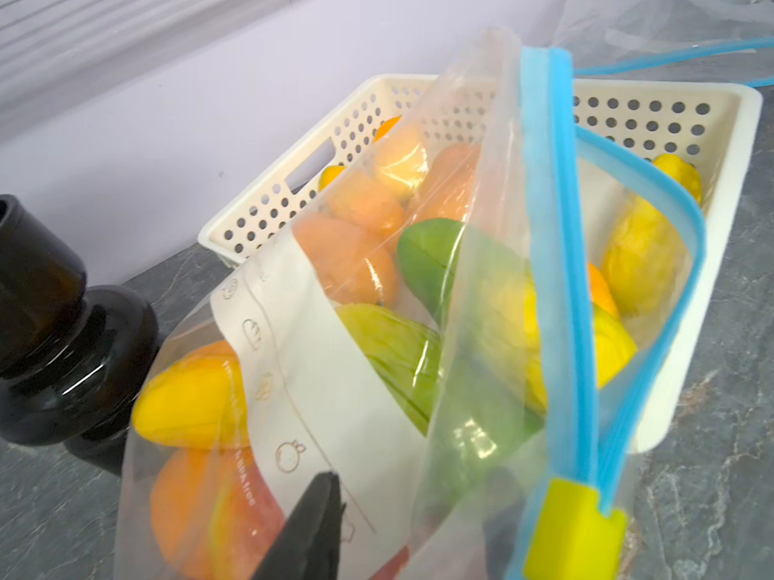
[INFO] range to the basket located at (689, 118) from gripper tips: 328 millimetres
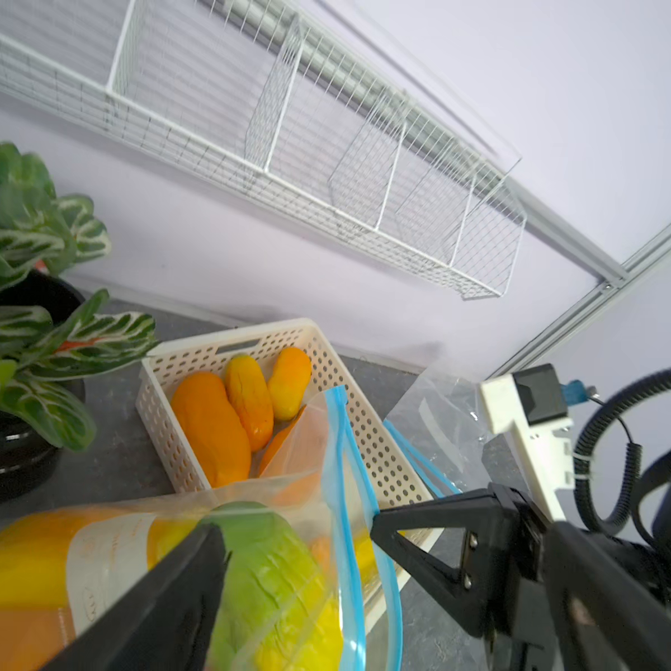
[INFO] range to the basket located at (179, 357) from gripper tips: 410 millimetres
